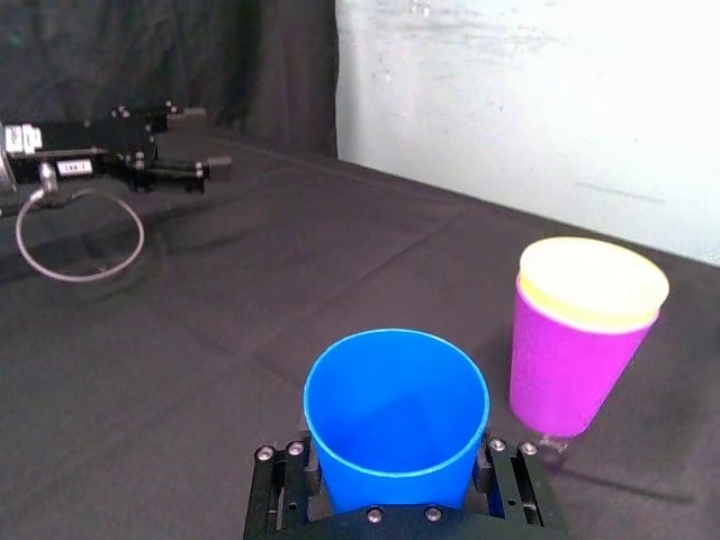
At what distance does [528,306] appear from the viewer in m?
0.206

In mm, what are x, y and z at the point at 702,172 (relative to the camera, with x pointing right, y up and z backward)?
(440, 136, -572)

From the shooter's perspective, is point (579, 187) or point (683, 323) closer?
point (683, 323)

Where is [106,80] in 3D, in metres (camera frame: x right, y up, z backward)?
(-0.404, 0.308, -0.686)

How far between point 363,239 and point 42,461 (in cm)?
29.8

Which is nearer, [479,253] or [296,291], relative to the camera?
[296,291]

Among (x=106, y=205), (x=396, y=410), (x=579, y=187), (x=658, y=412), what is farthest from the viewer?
(x=579, y=187)

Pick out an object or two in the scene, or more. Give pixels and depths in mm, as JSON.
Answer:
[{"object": "purple cup", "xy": [567, 371], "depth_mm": 205}, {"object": "blue cup", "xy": [395, 412], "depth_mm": 182}, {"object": "yellow-green cup", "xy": [593, 280], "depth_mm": 200}]

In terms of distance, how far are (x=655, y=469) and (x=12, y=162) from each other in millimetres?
439

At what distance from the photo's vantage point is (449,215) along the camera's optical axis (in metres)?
0.483

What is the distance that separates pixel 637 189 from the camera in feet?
2.074

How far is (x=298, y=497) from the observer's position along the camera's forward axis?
13.9 centimetres

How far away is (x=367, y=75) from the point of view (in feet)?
2.894

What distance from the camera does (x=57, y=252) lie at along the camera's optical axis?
414 millimetres

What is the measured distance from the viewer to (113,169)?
34.1cm

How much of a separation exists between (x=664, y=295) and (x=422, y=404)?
0.376 feet

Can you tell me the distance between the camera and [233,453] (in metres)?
0.231

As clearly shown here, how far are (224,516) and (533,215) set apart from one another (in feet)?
1.344
